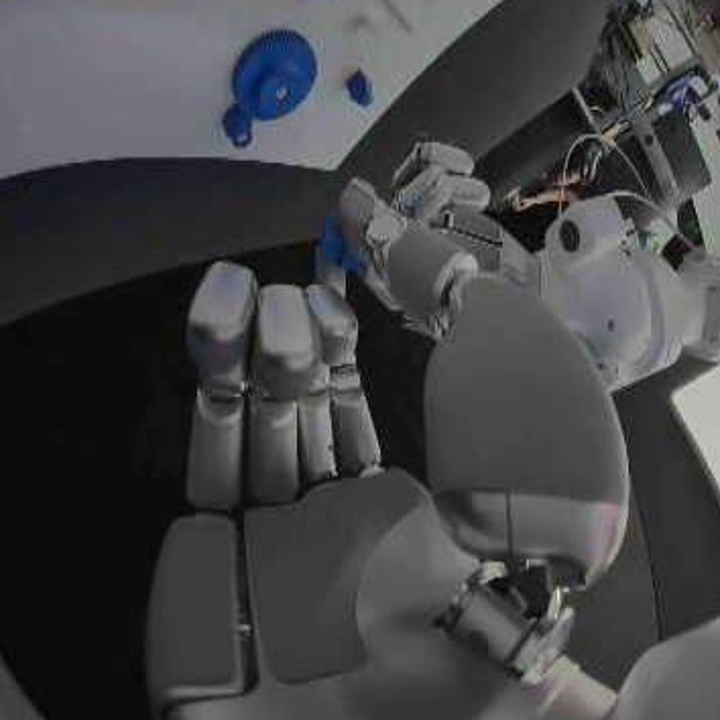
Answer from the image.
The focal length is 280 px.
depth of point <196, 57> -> About 0.103 meters
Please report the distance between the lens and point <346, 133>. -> About 0.253 meters
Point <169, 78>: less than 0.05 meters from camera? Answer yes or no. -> No
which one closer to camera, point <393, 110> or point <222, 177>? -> Point <222, 177>
